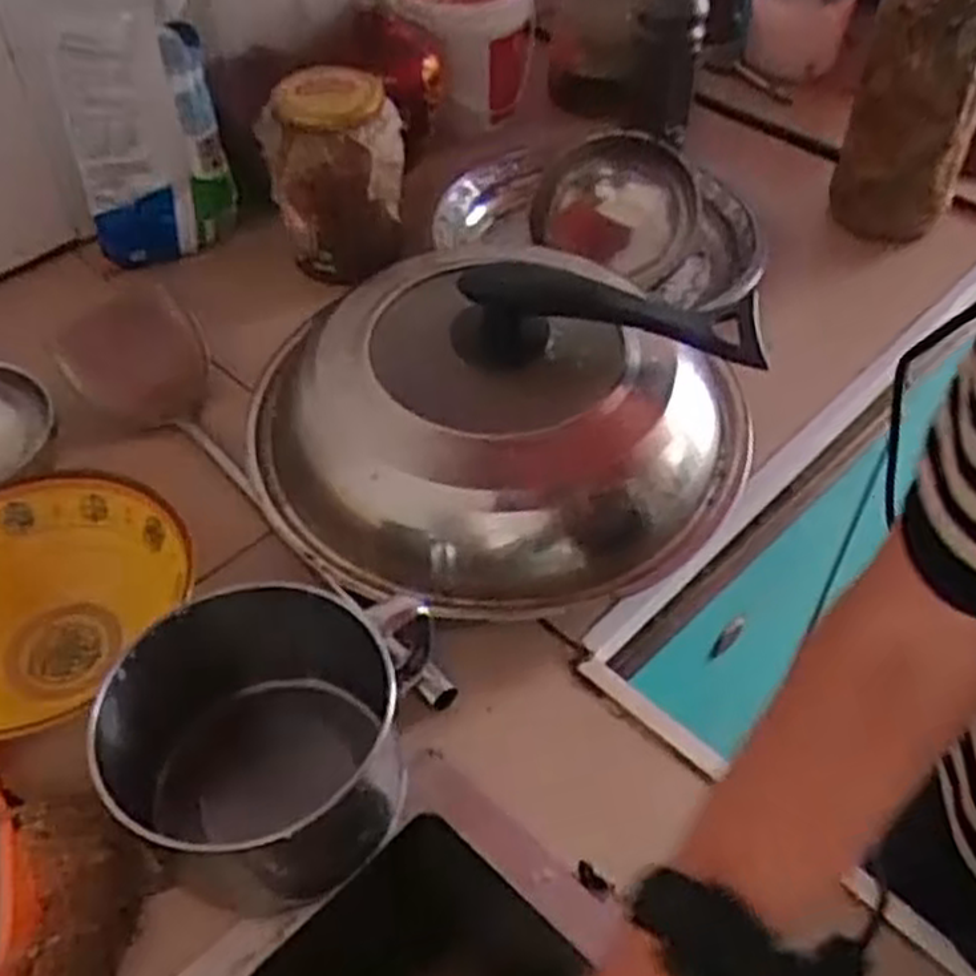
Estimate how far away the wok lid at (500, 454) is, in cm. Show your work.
Endpoints: (247, 432), (753, 432)
Actual size ≈ 30.3 cm
Apparent size = 753 − 247 = 506 px
Focal length ≈ 1000 px
Depth = focal length × actual size ÷ apparent size = 1000 × 30.3 ÷ 506 = 59.9 cm
